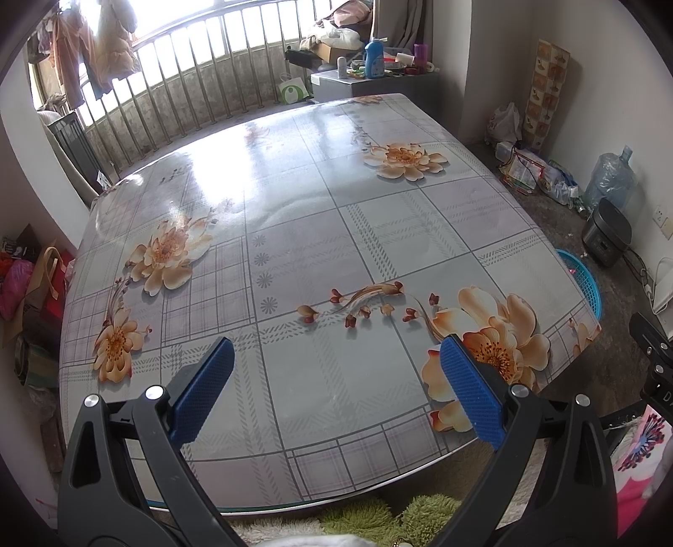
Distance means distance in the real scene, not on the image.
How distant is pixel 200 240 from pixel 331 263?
15.0 centimetres

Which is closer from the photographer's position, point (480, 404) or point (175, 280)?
point (480, 404)

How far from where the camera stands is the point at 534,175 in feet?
3.166

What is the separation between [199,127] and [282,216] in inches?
88.72

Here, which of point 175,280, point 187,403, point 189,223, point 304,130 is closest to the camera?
point 187,403

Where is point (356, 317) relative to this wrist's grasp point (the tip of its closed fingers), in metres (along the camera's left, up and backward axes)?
(-0.014, -0.002, -0.058)

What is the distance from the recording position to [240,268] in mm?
225

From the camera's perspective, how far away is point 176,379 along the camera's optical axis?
7.1 cm

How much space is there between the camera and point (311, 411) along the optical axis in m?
0.148

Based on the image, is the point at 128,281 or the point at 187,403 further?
the point at 128,281

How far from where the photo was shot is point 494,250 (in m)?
0.214

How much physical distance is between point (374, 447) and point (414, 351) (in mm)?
71

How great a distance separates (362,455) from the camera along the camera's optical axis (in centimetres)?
12.8

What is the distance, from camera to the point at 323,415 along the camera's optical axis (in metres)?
0.146

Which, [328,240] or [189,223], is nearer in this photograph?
[328,240]

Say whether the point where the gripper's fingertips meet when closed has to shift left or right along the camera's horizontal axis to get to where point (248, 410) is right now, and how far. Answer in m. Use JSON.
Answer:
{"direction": "left", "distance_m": 0.061}

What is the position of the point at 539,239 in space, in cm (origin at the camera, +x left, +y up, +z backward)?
(-21.9, 3.1, -21.8)

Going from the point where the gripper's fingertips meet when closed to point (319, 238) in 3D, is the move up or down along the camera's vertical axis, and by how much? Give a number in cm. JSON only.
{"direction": "up", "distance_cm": 6.2}

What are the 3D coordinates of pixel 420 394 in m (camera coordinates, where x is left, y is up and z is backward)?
(-0.054, -0.082, -0.148)

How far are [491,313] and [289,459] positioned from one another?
0.181 meters

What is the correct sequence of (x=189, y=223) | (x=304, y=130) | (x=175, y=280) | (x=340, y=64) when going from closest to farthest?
(x=175, y=280)
(x=189, y=223)
(x=304, y=130)
(x=340, y=64)

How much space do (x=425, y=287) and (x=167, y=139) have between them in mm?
2476

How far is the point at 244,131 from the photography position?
0.413 m

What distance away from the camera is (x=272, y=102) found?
6.271 feet

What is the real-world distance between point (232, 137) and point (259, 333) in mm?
386

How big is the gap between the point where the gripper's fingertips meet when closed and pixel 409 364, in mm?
65

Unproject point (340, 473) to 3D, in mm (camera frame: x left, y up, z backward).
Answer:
(-1, -126, -122)
